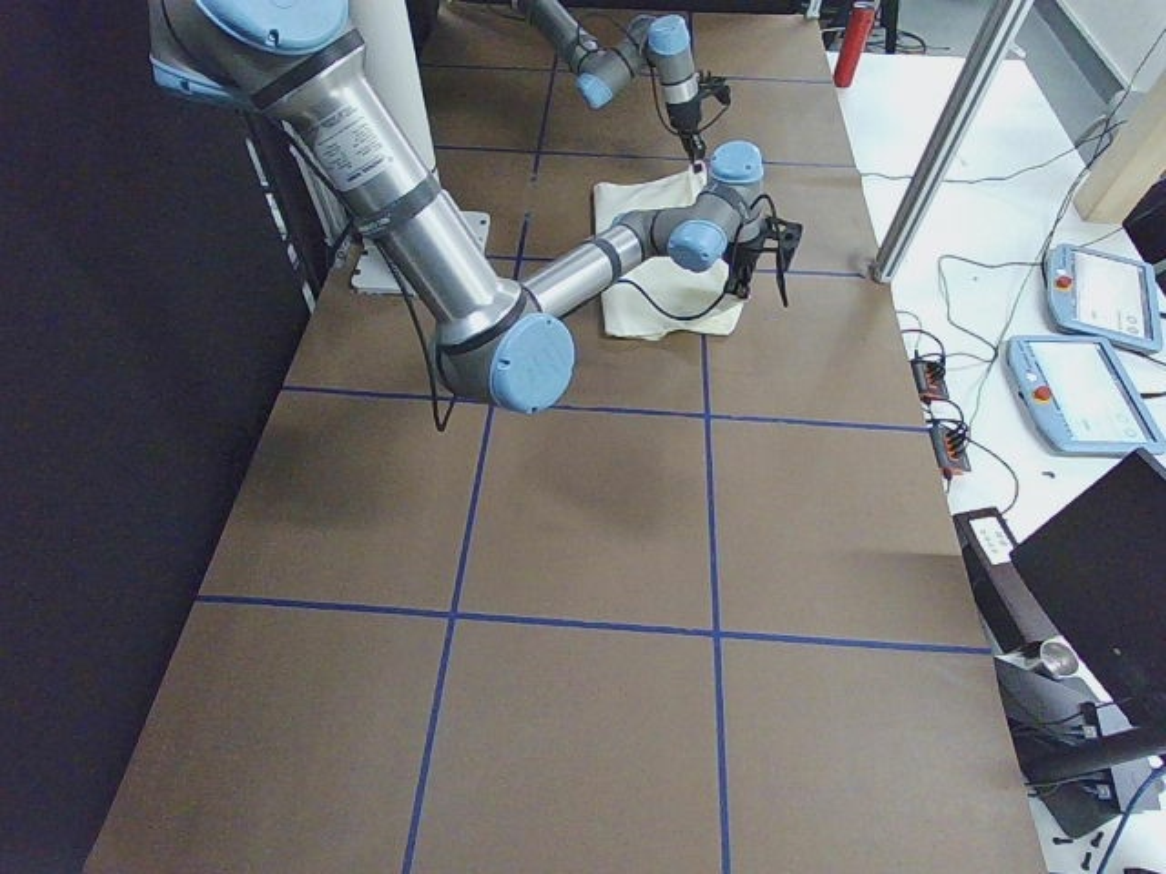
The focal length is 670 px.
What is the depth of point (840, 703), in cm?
94.5
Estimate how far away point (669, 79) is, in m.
1.388
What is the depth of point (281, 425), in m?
1.217
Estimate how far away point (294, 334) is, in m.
1.376
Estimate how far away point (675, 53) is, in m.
1.343
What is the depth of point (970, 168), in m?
1.854
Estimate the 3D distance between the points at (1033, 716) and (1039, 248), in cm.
116.0
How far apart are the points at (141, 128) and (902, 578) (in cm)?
126.6
